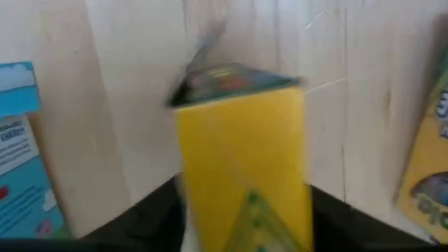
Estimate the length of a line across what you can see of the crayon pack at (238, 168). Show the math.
Actual size ≈ 3.1 cm
Edges: (181, 173), (305, 163)
Size in the image = √((305 - 181)² + (173 - 163)²) = 124 px
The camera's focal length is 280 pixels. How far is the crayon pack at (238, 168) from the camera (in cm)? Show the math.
Depth = focal length × actual size / size in the image = 280 × 3.1 / 124 = 7.0 cm
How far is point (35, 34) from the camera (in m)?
0.117
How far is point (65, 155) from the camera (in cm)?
13.2
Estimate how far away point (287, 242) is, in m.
0.069
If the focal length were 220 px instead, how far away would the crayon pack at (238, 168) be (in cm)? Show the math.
Depth = focal length × actual size / size in the image = 220 × 3.1 / 124 = 5.5 cm
